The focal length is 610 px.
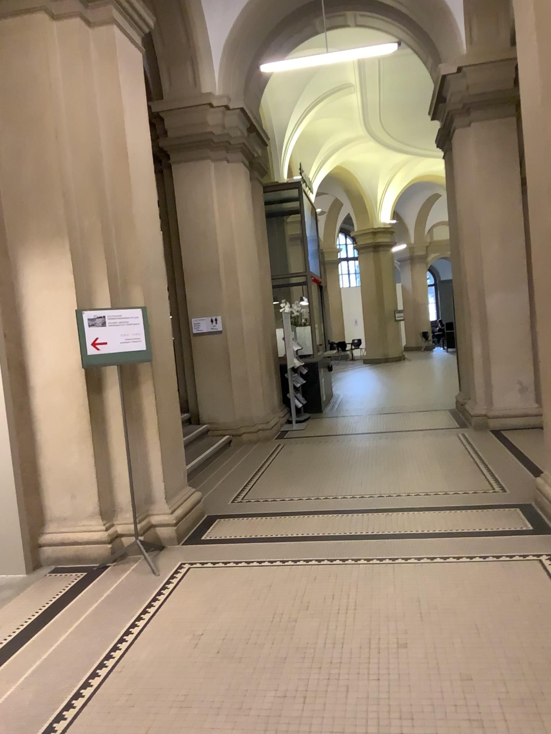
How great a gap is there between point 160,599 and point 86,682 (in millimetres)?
810

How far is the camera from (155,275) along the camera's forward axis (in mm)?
4852

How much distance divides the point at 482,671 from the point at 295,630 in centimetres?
93

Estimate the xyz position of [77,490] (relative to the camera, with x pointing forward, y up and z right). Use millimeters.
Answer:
(4492, -924, -1465)

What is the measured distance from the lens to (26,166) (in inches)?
172

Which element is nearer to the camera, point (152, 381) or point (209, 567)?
point (209, 567)

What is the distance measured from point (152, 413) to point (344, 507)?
171cm

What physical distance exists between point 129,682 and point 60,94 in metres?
3.83

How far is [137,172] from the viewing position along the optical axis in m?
4.83

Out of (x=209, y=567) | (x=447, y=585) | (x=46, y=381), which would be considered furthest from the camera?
(x=46, y=381)

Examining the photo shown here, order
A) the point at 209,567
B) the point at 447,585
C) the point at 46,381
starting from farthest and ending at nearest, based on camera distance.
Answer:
the point at 46,381, the point at 209,567, the point at 447,585

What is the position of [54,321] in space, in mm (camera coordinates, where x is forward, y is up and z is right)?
(4379, 314, -1593)

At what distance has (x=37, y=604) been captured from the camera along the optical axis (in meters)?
3.73

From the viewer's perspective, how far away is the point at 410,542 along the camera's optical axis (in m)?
4.15

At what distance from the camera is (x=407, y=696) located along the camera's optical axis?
2.50 meters

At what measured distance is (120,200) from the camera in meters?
4.67

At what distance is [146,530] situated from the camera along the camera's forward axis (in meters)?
4.61

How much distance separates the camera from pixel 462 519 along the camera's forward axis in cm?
448

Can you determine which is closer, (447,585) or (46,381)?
(447,585)

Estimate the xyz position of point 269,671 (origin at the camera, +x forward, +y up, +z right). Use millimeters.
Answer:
(2777, -1393, -31)

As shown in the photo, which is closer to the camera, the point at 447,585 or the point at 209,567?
the point at 447,585

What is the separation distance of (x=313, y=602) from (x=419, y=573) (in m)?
0.70

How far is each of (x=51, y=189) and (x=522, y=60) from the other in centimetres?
337
